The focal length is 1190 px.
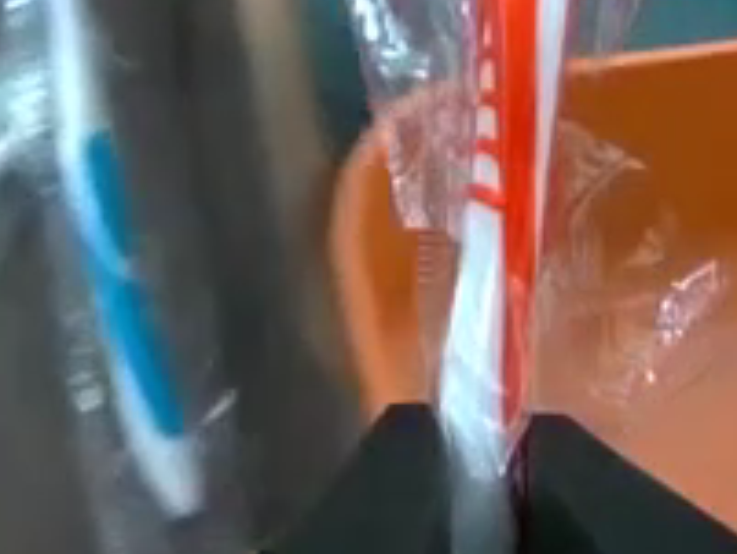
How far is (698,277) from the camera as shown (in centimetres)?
29.8

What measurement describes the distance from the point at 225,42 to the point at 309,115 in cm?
3.5

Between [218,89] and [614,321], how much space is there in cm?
11.5

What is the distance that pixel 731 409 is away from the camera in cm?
28.6

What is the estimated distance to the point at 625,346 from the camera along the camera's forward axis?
28.9 cm

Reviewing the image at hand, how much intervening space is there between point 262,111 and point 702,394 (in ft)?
0.41

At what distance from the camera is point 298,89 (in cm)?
28.4

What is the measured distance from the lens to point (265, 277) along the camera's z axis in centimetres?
28.5

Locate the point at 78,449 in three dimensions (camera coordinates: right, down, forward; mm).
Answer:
(-64, 38, 262)

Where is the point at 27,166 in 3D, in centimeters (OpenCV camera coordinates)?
(-7.8, -2.5, 27.1)

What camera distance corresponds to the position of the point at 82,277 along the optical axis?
0.27 m

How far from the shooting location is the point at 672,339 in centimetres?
29.2

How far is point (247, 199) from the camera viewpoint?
0.957 feet

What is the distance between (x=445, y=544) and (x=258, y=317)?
0.658 ft

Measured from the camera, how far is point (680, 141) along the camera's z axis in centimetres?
25.5

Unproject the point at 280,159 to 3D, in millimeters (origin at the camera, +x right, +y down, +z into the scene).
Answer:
(-21, -28, 284)
